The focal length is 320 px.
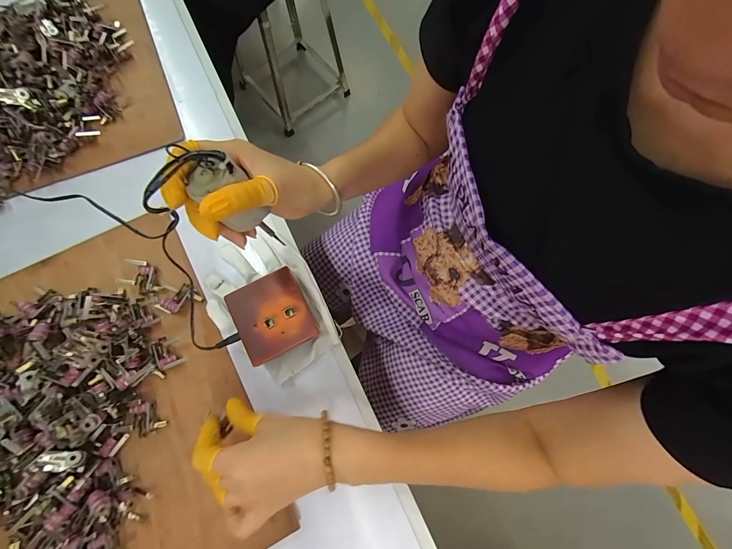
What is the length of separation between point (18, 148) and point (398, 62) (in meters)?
1.43

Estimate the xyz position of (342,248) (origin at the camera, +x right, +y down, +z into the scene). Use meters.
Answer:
(-0.040, -0.043, 0.530)

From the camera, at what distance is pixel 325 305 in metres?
0.37

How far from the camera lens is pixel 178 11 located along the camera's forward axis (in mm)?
464

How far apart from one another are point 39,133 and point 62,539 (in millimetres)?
439

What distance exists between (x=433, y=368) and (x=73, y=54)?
0.64m

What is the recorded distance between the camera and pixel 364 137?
4.934 ft

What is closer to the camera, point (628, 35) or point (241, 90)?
point (628, 35)

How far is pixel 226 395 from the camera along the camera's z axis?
35.6cm

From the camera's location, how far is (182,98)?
1.434 feet

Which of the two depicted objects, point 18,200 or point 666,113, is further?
point 18,200

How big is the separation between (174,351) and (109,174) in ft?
0.81

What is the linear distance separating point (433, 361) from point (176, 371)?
328 millimetres

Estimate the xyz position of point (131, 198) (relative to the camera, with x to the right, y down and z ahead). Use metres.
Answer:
(-0.309, -0.100, 0.418)

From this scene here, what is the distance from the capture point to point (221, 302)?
14.58 inches

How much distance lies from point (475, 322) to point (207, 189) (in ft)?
1.06

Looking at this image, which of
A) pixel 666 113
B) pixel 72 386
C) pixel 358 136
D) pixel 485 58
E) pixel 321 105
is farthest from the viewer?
pixel 358 136

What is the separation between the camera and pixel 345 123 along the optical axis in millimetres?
1383

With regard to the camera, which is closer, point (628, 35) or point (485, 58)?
point (628, 35)

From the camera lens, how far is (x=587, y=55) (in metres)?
0.17

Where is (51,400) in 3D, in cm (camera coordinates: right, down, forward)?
(-30.8, 12.4, 31.1)

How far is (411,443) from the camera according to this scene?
0.28m

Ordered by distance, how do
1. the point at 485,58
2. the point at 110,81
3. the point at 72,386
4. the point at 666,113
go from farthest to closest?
the point at 110,81 → the point at 72,386 → the point at 485,58 → the point at 666,113
